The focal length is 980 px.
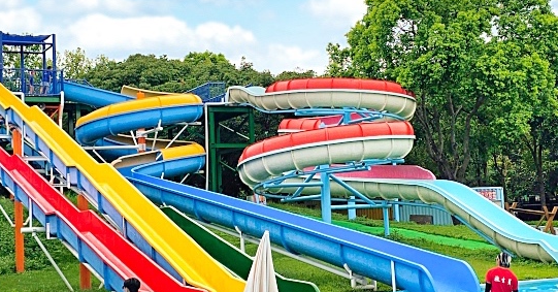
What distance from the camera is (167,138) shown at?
36.5m

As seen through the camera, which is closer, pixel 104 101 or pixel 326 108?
pixel 326 108

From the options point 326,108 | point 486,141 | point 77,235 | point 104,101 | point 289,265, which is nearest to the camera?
point 77,235

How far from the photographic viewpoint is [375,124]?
2618 cm

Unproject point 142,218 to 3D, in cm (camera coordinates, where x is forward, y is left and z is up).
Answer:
(1913, 269, -142)

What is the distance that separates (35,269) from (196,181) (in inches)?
755

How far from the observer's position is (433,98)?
35747 mm

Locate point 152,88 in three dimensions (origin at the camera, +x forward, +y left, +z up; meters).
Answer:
(44.98, 5.87, 2.67)

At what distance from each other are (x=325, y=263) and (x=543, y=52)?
2134 cm

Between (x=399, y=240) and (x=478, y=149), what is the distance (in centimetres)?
1498

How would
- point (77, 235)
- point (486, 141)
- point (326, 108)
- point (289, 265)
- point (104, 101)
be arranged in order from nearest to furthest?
point (77, 235), point (289, 265), point (326, 108), point (104, 101), point (486, 141)

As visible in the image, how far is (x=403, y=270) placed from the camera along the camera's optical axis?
19.2 metres

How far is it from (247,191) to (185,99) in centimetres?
836

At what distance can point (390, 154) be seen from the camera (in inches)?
1030

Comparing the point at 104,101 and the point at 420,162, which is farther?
the point at 420,162

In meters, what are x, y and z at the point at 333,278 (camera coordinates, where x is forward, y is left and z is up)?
(21.42, -1.19, -2.90)

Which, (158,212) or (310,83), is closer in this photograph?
(158,212)

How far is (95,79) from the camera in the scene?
159ft

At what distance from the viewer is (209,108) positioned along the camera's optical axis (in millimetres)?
34683

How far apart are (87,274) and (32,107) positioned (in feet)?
20.4

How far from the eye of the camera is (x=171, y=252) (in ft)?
58.5

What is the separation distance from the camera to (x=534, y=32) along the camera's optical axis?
128ft

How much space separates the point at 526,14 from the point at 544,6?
84 centimetres
